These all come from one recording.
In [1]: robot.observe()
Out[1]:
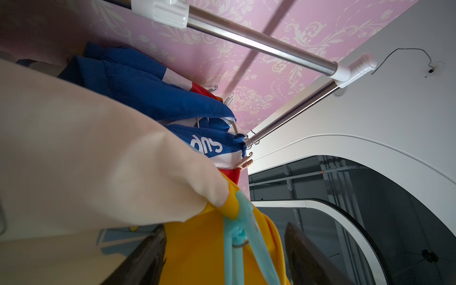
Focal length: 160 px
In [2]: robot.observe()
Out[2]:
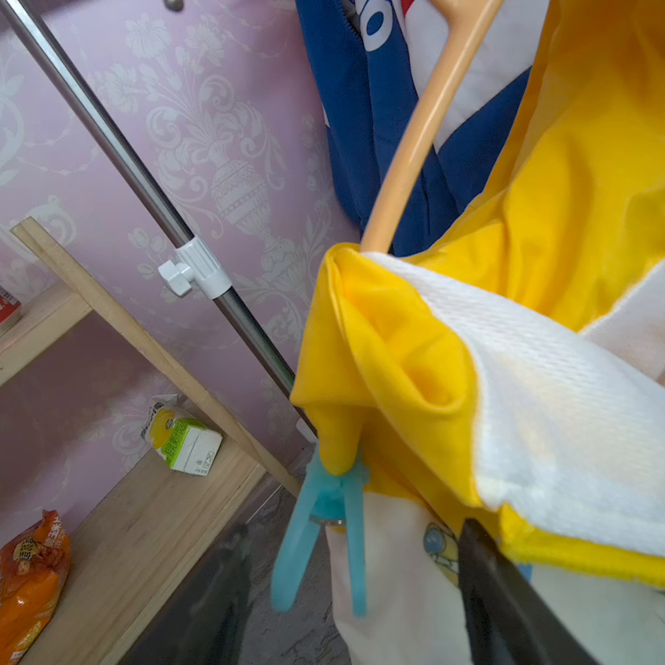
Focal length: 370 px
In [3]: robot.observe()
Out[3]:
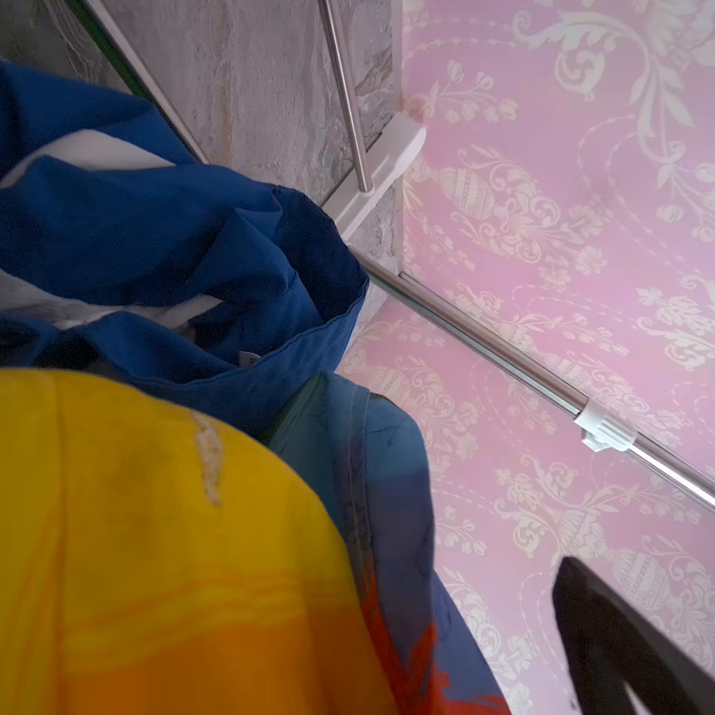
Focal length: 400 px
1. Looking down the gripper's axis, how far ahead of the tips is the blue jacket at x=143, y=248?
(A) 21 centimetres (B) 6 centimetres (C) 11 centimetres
C
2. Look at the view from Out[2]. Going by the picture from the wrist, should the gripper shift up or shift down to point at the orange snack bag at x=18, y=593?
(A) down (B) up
A
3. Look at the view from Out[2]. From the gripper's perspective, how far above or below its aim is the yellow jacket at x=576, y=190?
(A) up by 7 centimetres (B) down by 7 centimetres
A
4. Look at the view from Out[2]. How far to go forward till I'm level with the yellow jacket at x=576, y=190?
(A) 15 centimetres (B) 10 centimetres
B
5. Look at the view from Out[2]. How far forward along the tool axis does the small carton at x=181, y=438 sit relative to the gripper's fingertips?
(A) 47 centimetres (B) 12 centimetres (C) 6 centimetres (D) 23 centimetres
D
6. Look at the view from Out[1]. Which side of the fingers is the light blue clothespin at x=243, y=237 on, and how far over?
right by 1 centimetre
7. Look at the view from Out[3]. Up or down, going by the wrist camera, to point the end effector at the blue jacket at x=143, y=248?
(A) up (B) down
A
